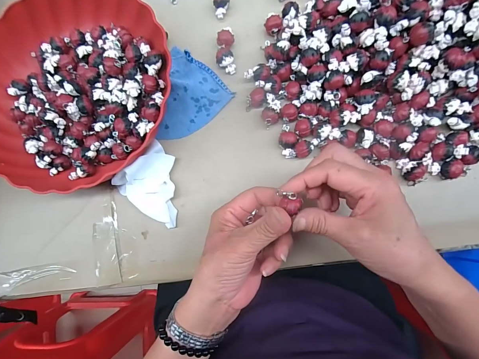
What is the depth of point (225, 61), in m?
0.30
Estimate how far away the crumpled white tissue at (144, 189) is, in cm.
29.7
